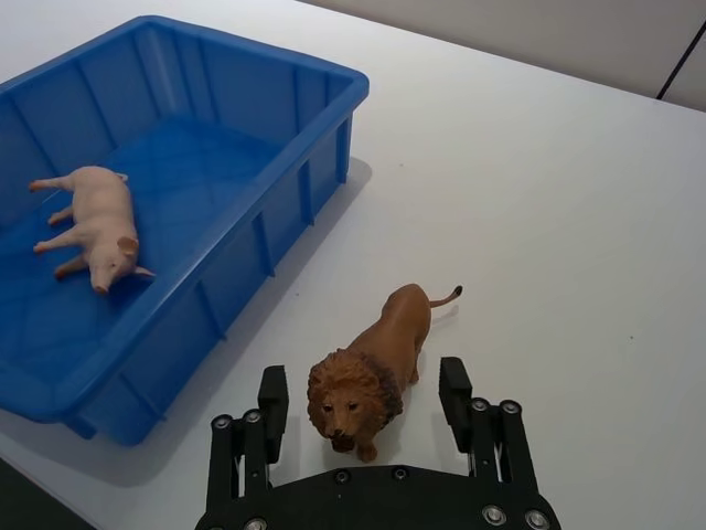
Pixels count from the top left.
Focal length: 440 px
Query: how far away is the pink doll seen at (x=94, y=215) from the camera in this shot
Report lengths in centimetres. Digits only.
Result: 23.7
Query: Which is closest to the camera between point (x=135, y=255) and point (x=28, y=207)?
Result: point (x=135, y=255)
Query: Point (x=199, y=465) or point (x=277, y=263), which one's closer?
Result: point (x=199, y=465)
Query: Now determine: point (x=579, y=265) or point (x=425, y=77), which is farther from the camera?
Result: point (x=425, y=77)
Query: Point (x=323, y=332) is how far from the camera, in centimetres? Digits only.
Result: 22.9
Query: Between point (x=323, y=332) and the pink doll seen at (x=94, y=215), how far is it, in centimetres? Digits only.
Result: 14.1
